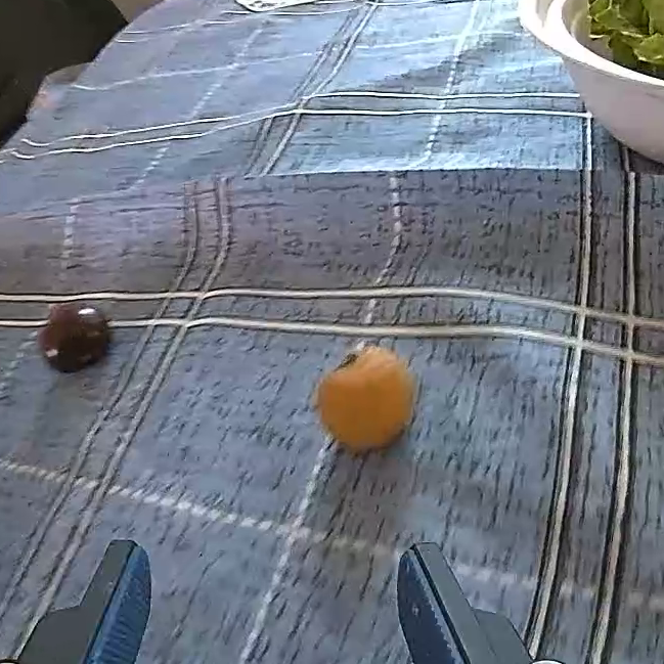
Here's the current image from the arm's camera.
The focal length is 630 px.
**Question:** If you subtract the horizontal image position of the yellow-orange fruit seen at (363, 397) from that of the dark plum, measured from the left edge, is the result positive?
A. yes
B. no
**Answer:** B. no

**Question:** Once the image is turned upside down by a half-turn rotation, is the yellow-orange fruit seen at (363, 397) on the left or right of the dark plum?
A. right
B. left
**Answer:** B. left

